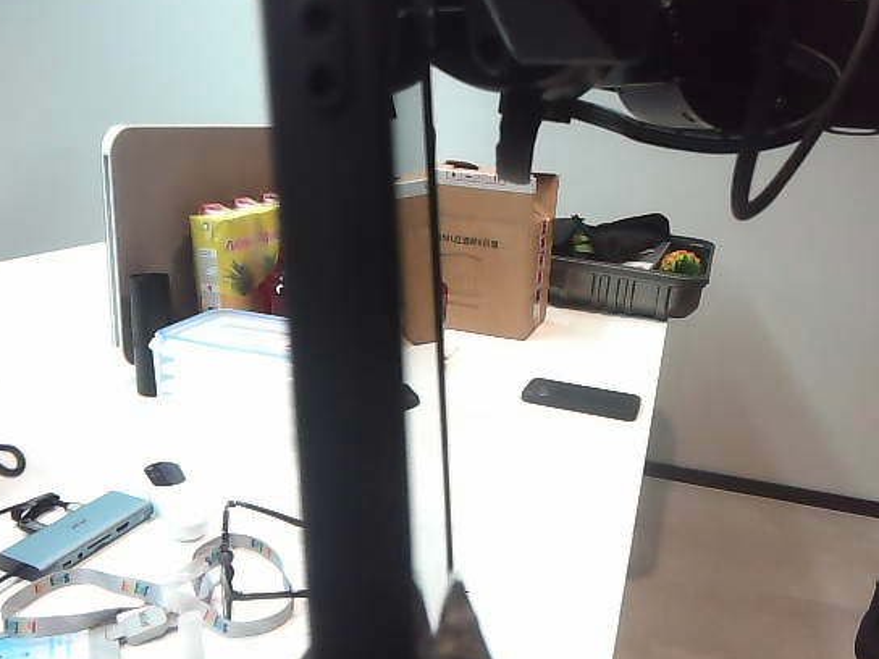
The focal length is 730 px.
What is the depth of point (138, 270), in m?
0.973
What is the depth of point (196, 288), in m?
1.071
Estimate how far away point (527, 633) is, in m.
0.583
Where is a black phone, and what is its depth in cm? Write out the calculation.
Location: (542, 391)
Edge pixels: (526, 388), (639, 409)
Apparent size = √((639 − 526)² + (409 − 388)²) = 115 px
Real size ≈ 16.4 cm
Distance from the camera = focal length × real size ÷ apparent size = 730 × 16.4 ÷ 115 = 104.1 cm
